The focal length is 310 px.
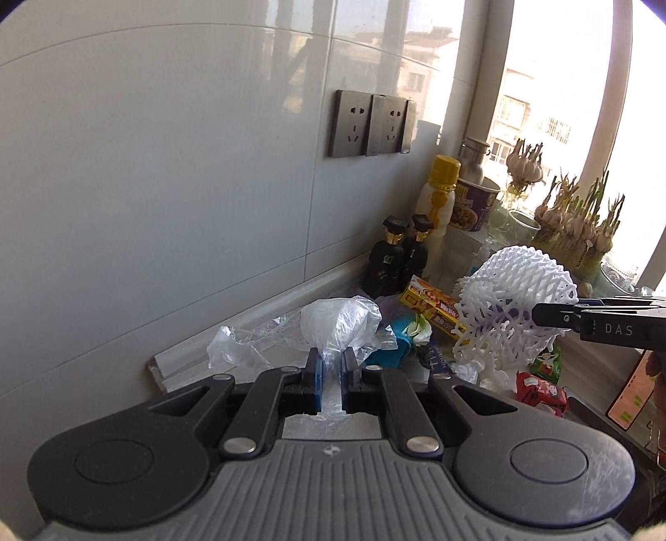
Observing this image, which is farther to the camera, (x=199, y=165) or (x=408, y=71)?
(x=408, y=71)

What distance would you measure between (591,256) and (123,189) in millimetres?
706

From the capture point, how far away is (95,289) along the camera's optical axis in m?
0.225

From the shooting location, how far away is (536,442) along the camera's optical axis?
0.052 m

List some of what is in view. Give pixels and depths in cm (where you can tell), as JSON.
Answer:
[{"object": "red packet", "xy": [540, 391], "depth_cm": 35.5}, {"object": "crumpled clear plastic bag", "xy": [333, 325]}]

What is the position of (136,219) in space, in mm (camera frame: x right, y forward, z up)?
(-175, 230, 57)

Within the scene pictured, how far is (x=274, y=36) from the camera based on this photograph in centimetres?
21.9

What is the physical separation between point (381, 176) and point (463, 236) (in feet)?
0.737

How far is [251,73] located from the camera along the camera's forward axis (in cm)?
23.0

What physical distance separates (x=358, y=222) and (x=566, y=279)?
33.3cm

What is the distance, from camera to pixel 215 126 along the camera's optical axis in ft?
0.786

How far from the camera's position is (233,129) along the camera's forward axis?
0.837 ft

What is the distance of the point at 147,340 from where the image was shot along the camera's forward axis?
300mm

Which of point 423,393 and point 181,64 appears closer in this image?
point 423,393

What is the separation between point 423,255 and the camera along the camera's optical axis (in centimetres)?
52.0

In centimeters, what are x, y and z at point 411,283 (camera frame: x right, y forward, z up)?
(12.0, 46.2, -0.1)

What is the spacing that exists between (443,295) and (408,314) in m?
0.083
